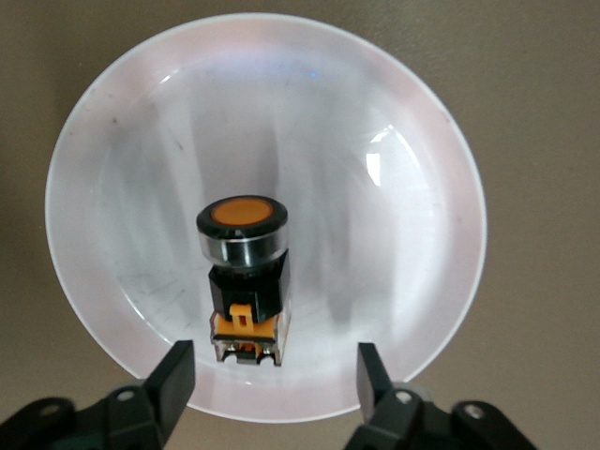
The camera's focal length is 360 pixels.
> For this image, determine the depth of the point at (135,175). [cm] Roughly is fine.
16 cm
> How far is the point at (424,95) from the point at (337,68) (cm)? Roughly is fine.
3 cm
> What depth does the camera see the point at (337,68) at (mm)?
134 mm
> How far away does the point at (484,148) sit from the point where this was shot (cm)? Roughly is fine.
15 cm
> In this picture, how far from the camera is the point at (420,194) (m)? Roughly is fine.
0.15 m
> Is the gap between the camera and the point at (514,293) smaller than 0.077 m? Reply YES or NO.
NO
